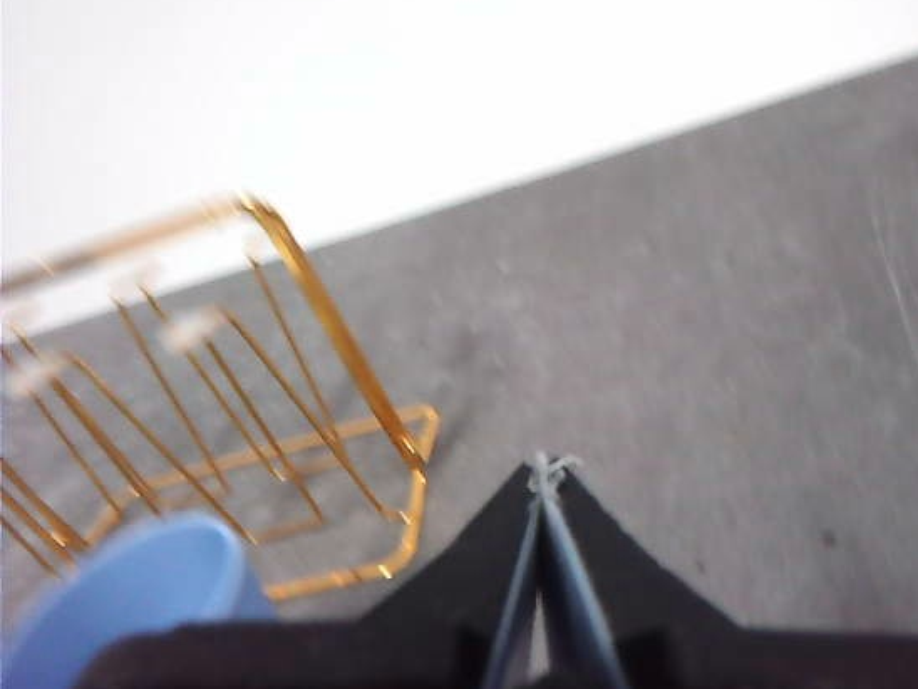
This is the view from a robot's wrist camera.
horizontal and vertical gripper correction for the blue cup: 14 cm left; 11 cm down
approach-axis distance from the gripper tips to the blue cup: 12 cm
